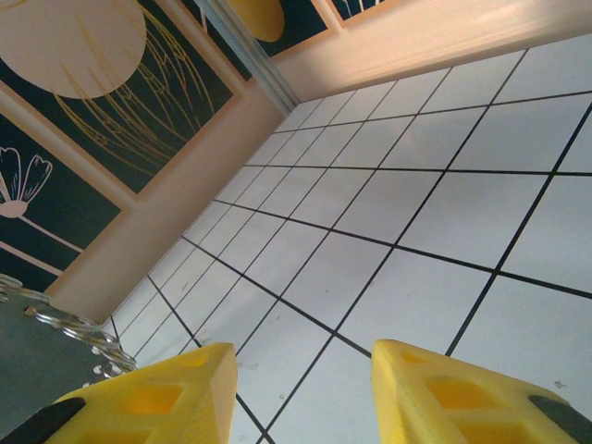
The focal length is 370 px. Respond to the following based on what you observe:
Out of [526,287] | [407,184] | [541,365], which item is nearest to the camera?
[541,365]

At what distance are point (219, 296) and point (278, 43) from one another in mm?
550

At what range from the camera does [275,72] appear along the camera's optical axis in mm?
841

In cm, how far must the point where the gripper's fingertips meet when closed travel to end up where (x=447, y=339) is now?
20.0

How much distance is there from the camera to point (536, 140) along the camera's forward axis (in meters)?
0.326

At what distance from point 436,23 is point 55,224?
723 mm

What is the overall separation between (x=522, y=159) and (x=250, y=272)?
1.088 ft

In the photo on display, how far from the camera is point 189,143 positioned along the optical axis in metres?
0.789

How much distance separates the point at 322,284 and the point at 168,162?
52.6 cm

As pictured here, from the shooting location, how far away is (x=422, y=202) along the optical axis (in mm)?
368

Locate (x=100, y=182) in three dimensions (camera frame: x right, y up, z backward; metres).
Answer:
(-0.380, 0.084, -0.707)

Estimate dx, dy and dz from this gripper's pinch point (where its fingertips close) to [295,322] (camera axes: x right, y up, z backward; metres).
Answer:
(-0.002, -0.063, -0.274)

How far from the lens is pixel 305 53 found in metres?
0.730

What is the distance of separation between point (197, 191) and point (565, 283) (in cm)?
70.5

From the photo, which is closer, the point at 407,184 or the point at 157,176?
the point at 407,184

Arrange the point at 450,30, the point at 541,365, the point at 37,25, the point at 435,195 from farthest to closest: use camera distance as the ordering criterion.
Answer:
the point at 37,25 > the point at 450,30 > the point at 435,195 > the point at 541,365

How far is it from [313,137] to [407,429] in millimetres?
623

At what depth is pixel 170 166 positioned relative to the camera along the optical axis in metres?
0.773

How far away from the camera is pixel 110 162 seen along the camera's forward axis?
71.3 cm

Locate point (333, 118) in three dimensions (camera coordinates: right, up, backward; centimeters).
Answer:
(6.8, 19.2, -65.7)

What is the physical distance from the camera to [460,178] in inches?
14.00

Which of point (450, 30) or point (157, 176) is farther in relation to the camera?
point (157, 176)

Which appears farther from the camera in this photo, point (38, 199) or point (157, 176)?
point (157, 176)

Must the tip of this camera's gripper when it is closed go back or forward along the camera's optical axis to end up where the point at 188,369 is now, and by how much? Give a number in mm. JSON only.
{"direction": "back", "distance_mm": 18}

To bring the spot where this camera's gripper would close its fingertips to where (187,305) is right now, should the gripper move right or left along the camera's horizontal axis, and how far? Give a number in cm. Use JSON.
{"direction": "left", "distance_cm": 16.1}

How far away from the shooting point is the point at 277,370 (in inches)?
13.32

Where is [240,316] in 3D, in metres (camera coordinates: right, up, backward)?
(-0.066, -0.108, -0.433)
